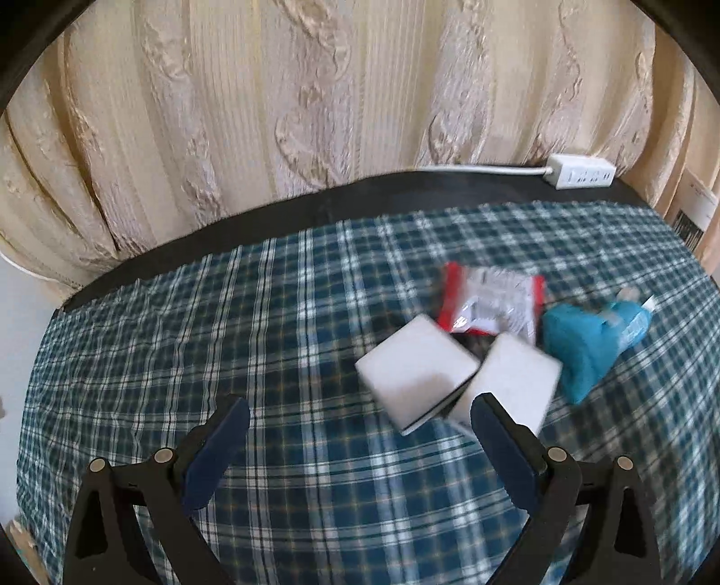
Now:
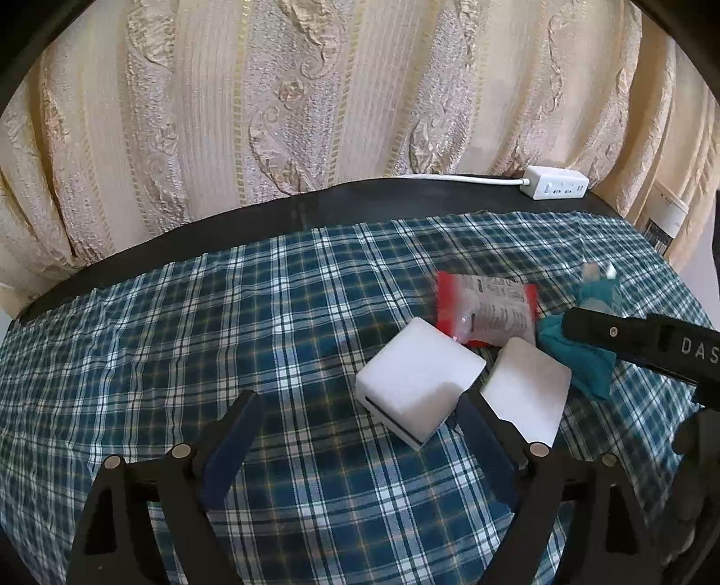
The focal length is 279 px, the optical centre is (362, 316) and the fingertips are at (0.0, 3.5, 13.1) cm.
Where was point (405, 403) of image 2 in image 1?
[399, 392]
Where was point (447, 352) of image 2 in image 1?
[442, 346]
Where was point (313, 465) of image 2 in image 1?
[321, 431]
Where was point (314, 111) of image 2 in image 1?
[334, 112]
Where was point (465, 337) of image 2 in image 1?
[466, 325]
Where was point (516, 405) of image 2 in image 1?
[506, 395]
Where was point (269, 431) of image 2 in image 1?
[287, 401]
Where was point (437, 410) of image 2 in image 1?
[430, 398]
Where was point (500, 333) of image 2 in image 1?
[500, 323]
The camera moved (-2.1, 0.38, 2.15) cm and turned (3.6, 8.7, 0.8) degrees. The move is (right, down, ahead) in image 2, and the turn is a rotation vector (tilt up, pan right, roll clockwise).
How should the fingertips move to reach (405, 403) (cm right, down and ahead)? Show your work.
Match in image 1: (399, 392)
Lens distortion: small
With the camera's turn undone = (399, 392) rotated by (-3.6, -8.7, -0.8) degrees = (358, 410)
Disparity in x = 358 − 405 = -47 px
Pixels from centre = 358 − 362 = -4 px
Depth = (focal length × move right − pixels from centre × move ahead) / disparity = (279 × (-2.1) − (-4) × 2.15) / (-47) = (-585.9 − (-8.6)) / (-47) = -577.3 / (-47) = 12.3 cm
Right of the camera ≈ 2.0 cm
Down from the camera ≈ 4.0 cm
Offset = (right, down, depth) − fingertips = (2.0, 4.0, 12.3) − (0.0, 3.5, 13.1) = (2.0, 0.5, -0.8) cm
Between the fingers? maybe
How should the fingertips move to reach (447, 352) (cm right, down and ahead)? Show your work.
Match in image 1: (442, 346)
Lens distortion: small
With the camera's turn undone = (442, 346) rotated by (-3.6, -8.7, -0.8) degrees = (399, 362)
Disparity in x = 399 − 447 = -48 px
Pixels from centre = 399 − 362 = 37 px
Depth = (focal length × move right − pixels from centre × move ahead) / disparity = (279 × (-2.1) − 37 × 2.15) / (-48) = (-585.9 − 79.55) / (-48) = -665.45 / (-48) = 13.9 cm
Right of the camera ≈ 4.4 cm
Down from the camera ≈ 1.8 cm
Offset = (right, down, depth) − fingertips = (4.4, 1.8, 13.9) − (0.0, 3.5, 13.1) = (4.4, -1.7, 0.8) cm
Between the fingers? maybe
